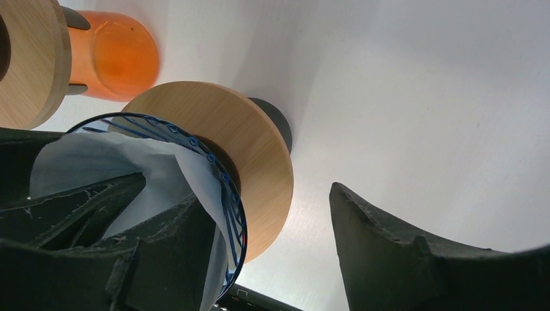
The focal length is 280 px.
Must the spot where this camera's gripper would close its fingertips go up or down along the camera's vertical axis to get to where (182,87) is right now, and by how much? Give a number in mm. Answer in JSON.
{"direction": "up", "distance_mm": 57}

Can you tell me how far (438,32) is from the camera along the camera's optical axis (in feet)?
0.833

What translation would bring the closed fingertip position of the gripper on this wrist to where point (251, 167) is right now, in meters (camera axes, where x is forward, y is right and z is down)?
(0.011, -0.013, -0.010)

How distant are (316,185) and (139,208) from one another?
19.9 centimetres

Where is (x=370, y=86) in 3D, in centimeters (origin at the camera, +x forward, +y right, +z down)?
(27.4, 9.1, -6.8)

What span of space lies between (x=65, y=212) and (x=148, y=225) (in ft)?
0.122

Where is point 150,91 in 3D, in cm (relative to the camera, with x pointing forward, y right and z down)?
(16.5, -7.5, -3.8)

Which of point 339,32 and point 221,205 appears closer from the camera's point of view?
point 221,205

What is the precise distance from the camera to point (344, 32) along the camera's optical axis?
0.266 m

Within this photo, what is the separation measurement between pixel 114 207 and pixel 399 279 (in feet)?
0.400

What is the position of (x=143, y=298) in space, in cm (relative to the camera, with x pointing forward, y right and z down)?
(6.5, -3.2, 3.3)

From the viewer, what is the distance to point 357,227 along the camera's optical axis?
100mm

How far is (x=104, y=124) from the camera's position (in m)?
0.127

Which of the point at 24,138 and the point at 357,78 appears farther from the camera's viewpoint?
the point at 357,78

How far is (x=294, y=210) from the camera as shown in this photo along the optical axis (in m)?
0.318

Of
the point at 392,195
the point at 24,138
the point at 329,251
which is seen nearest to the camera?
the point at 24,138

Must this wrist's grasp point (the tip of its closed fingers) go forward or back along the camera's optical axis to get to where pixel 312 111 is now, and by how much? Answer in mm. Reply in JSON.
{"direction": "forward", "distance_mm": 139}

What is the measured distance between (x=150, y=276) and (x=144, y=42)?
273mm

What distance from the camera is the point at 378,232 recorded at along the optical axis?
0.083m

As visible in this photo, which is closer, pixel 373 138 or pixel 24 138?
pixel 24 138

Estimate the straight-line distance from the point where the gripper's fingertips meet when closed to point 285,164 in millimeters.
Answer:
15

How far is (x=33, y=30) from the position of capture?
16.1 cm

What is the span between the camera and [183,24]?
0.287m

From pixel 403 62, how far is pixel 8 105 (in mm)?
309

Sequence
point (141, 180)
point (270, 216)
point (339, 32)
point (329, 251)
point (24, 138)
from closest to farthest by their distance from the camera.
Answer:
1. point (24, 138)
2. point (141, 180)
3. point (270, 216)
4. point (339, 32)
5. point (329, 251)

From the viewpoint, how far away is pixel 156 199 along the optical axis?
0.489 ft

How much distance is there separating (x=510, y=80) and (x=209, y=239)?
29.6cm
